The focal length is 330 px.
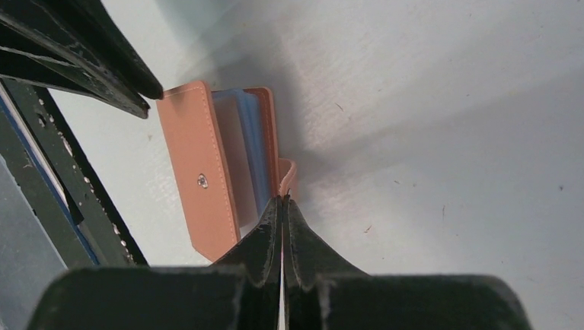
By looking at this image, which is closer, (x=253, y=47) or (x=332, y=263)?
(x=332, y=263)

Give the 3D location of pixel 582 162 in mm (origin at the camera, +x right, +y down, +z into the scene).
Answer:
(118, -1, 134)

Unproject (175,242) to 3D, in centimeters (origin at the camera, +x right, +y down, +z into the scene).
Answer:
(-9.6, 6.4, 26.7)

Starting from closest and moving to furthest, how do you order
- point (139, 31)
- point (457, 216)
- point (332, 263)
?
point (332, 263)
point (457, 216)
point (139, 31)

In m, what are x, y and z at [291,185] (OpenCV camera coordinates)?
(-0.001, 0.012, 0.191)

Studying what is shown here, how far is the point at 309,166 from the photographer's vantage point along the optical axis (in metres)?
0.19

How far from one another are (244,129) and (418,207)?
0.10m

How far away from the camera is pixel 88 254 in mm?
327

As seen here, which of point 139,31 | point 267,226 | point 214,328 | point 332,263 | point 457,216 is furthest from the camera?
point 139,31

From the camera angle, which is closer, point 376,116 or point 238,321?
point 238,321

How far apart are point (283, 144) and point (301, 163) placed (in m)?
0.02

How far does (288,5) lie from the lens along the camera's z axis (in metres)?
0.17

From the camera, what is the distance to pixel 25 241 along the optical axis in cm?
38.8

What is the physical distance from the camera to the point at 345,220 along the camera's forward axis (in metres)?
0.19

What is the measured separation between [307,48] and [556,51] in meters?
0.10

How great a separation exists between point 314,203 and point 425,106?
82mm

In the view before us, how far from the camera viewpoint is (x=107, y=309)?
0.03 m

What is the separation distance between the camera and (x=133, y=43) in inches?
8.70

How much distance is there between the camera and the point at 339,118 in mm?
174

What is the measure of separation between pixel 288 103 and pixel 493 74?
0.321ft

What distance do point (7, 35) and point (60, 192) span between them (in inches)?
9.12

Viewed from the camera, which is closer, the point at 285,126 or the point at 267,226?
the point at 267,226

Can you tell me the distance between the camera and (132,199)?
0.902 feet
